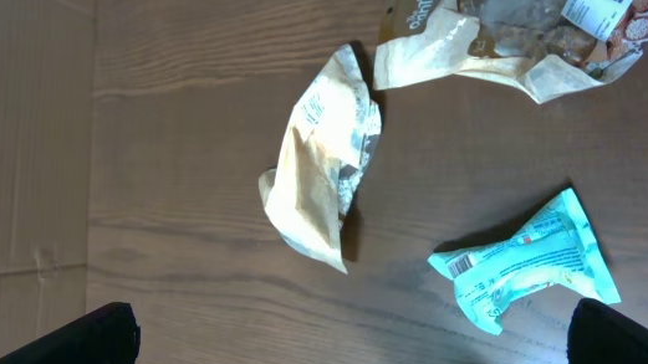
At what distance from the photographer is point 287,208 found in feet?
1.225

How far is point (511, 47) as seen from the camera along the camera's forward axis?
333 millimetres

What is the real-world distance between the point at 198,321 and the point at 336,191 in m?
0.257

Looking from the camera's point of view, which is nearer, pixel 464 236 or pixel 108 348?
pixel 108 348

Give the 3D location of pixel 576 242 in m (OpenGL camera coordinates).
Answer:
(0.186, -0.045, -0.294)

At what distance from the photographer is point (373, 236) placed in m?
0.401

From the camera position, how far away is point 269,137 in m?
0.465

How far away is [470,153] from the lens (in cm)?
36.1

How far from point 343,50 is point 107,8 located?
1.428ft

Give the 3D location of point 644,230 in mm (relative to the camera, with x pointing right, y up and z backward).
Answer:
(243, -37, -300)

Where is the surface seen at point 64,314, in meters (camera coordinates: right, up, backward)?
(-0.380, -0.194, -0.587)

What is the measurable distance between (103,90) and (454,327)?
58.2 cm

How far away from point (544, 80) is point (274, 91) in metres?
0.277

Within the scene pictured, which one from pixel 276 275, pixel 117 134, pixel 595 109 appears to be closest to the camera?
pixel 595 109

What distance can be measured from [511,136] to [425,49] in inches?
4.14

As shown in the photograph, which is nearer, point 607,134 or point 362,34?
point 607,134

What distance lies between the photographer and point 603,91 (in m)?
0.316

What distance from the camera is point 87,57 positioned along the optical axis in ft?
2.029

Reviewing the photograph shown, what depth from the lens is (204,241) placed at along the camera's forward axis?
1.653 feet

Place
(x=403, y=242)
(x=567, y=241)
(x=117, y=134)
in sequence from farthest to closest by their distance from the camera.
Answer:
1. (x=117, y=134)
2. (x=403, y=242)
3. (x=567, y=241)

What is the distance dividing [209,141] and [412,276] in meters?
0.294

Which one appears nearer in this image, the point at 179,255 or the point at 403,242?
the point at 403,242

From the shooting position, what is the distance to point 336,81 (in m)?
0.369
